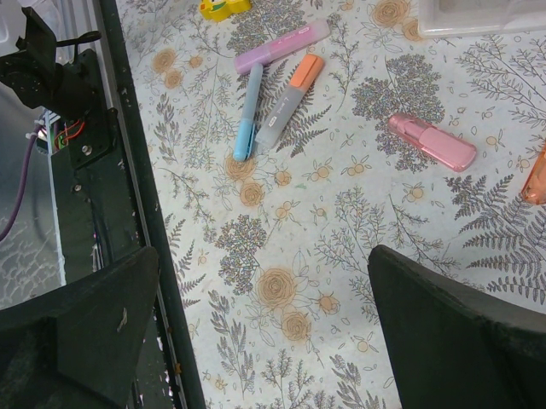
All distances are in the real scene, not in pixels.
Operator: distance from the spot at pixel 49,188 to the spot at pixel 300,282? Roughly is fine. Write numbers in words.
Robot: forty centimetres
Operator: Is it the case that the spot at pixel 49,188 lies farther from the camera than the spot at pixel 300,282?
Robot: yes
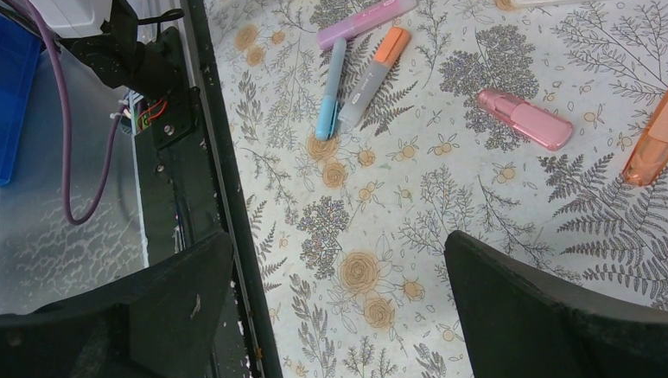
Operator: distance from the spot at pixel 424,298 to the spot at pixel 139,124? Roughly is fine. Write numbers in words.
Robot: forty-eight centimetres
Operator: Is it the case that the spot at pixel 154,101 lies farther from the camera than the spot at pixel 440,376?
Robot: yes
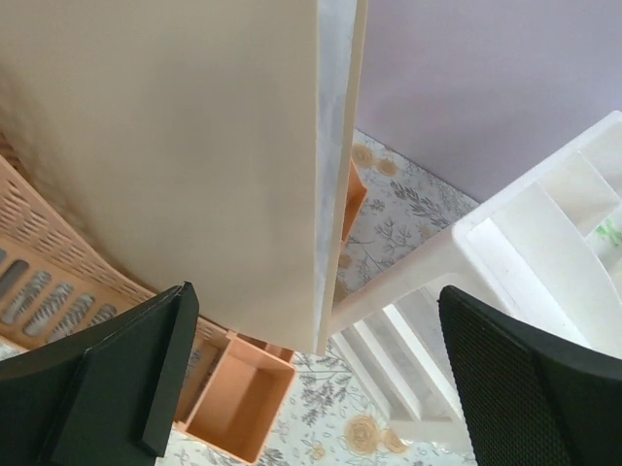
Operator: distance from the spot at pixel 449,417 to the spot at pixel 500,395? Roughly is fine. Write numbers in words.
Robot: twenty-eight centimetres
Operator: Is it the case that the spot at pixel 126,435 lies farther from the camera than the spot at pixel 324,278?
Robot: no
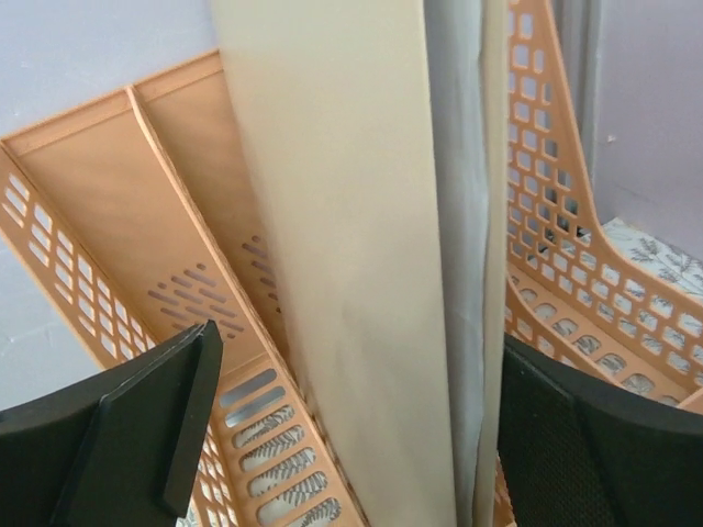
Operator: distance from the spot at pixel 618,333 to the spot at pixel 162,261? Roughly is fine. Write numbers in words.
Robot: thirty-six centimetres
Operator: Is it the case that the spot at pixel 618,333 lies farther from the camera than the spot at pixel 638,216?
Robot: no
